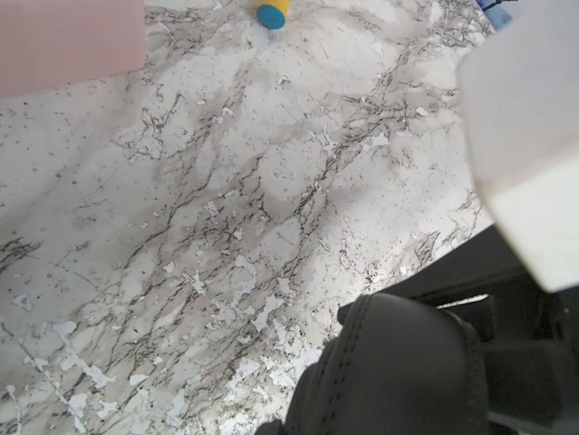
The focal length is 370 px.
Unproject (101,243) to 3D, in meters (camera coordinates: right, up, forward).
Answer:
(-0.116, -0.016, 0.260)

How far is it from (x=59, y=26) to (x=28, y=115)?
6.5cm

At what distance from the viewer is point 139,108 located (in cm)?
29.5

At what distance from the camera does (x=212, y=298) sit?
10.64 inches

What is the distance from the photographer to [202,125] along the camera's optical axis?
30.6 centimetres

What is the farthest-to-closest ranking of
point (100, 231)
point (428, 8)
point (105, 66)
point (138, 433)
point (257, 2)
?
point (428, 8) > point (257, 2) > point (105, 66) > point (100, 231) > point (138, 433)

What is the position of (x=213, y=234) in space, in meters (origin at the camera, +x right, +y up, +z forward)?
(-0.052, -0.012, 0.284)

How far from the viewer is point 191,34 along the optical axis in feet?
1.077

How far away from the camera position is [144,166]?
0.929 feet

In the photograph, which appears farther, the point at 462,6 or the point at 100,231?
the point at 462,6

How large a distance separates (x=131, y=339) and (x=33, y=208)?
3.71 inches

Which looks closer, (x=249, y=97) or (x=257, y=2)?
(x=249, y=97)

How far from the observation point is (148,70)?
30.7 cm

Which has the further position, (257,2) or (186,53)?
(257,2)

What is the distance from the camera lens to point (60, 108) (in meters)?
0.279

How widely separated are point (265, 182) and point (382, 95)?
16.6 cm

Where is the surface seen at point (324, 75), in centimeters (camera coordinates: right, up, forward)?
(3.6, 12.8, 36.2)

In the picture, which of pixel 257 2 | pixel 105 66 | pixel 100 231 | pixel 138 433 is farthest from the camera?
pixel 257 2

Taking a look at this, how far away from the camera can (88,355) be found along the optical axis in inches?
9.44

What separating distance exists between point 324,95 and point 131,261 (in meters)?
0.213

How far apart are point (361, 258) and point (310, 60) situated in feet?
0.608

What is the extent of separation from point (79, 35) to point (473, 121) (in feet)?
0.868

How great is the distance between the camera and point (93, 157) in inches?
10.82
